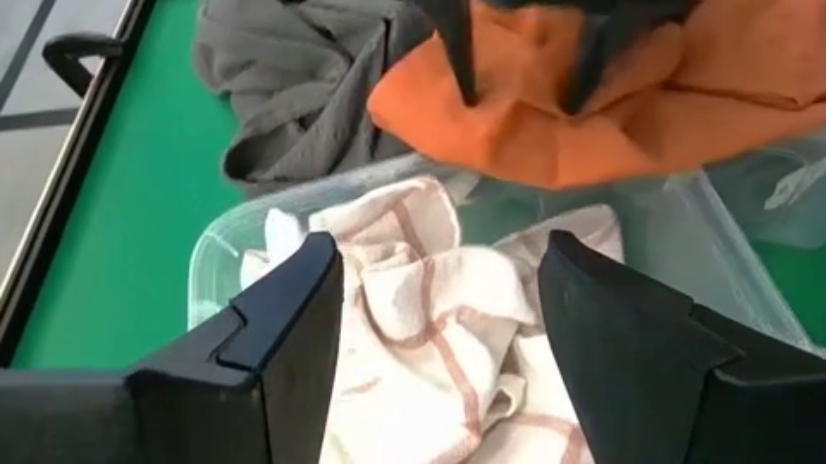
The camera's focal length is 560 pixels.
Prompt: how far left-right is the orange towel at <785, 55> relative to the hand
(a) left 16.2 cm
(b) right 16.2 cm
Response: (b)

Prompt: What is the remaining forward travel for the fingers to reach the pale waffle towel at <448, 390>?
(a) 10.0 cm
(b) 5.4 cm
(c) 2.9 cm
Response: (a)

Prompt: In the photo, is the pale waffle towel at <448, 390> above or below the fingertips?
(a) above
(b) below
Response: (b)

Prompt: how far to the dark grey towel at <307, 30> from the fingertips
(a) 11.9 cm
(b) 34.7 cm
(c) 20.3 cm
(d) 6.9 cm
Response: (b)

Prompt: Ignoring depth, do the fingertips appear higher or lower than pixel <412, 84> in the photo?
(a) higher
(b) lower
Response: (b)

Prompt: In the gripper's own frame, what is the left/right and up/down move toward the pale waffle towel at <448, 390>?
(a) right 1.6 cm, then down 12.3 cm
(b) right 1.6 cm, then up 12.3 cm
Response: (a)

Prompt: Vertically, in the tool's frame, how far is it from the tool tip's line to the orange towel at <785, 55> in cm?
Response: up 1.8 cm

